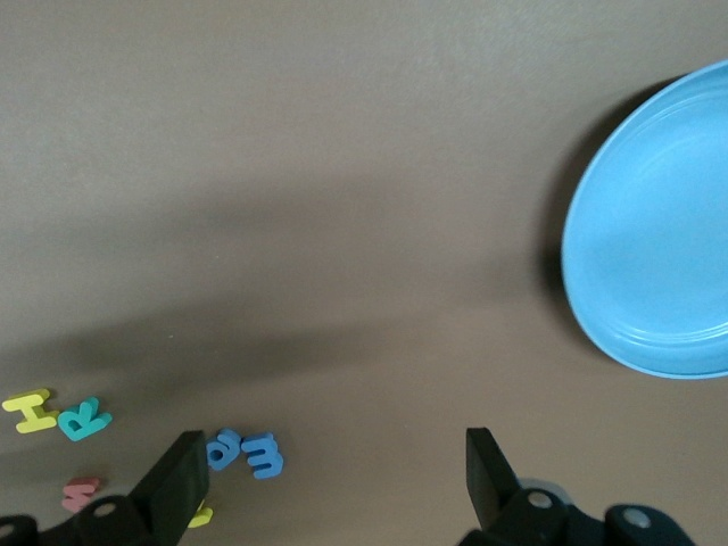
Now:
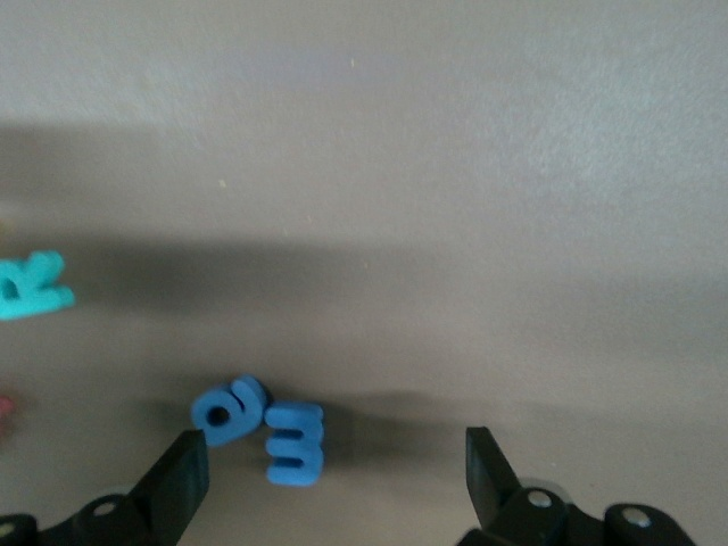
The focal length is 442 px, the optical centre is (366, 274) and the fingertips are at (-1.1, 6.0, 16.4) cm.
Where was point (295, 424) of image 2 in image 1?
[259, 446]
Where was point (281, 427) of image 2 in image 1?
[252, 450]
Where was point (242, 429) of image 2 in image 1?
[231, 458]
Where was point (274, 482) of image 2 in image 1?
[260, 478]
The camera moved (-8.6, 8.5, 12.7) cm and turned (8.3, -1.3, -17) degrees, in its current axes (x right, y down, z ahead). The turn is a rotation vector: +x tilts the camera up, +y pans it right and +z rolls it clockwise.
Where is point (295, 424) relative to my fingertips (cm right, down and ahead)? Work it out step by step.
Match in image 1: (259, 446)
Lens distortion: small
With the camera's turn undone = (259, 446) rotated by (-8.3, 1.3, 17) degrees = (205, 481)
Parallax in x = 205 - 295 = -90 px
Pixels from centre = 205 - 366 = -161 px
Depth = (focal length * move right - pixels from centre * move ahead) / parallax = (442 * (-8.6) - (-161) * 12.7) / (-90) = (-3801.2 - (-2044.7)) / (-90) = -1756.5 / (-90) = 19.5 cm
Right of the camera = (x - centre x) * depth / focal length = (295 - 366) * 19.5 / 442 = -3.1 cm
Down from the camera = (y - centre y) * depth / focal length = (424 - 274) * 19.5 / 442 = 6.6 cm
Offset = (right, down, depth) - fingertips = (-3.1, 6.6, 19.5) - (-1.1, 6.0, 16.4) = (-2.0, 0.6, 3.1) cm
Would closing now pinch that exact spot? no
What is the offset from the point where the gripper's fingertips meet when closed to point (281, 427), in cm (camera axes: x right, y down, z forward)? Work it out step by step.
Match in image 1: (252, 450)
Lens distortion: small
With the camera's turn undone = (252, 450) rotated by (-8.3, 1.3, 17) degrees = (197, 483)
Parallax in x = 197 - 281 = -84 px
Pixels from centre = 197 - 366 = -169 px
Depth = (focal length * move right - pixels from centre * move ahead) / parallax = (442 * (-8.6) - (-169) * 12.7) / (-84) = (-3801.2 - (-2146.3)) / (-84) = -1654.9 / (-84) = 19.7 cm
Right of the camera = (x - centre x) * depth / focal length = (281 - 366) * 19.7 / 442 = -3.8 cm
Down from the camera = (y - centre y) * depth / focal length = (427 - 274) * 19.7 / 442 = 6.8 cm
Offset = (right, down, depth) - fingertips = (-3.8, 6.8, 19.7) - (-1.1, 6.0, 16.4) = (-2.7, 0.8, 3.3) cm
Would closing now pinch that exact spot? no
